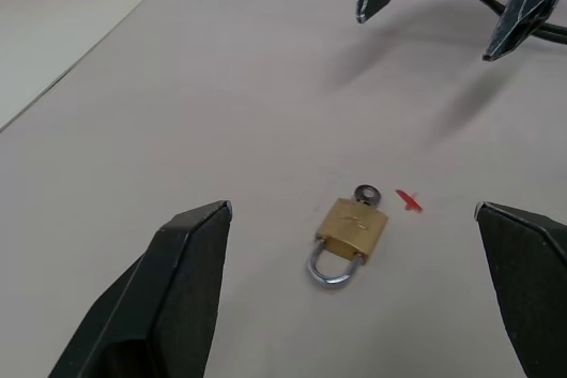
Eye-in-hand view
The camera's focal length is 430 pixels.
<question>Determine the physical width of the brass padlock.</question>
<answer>Roughly 0.023m.</answer>
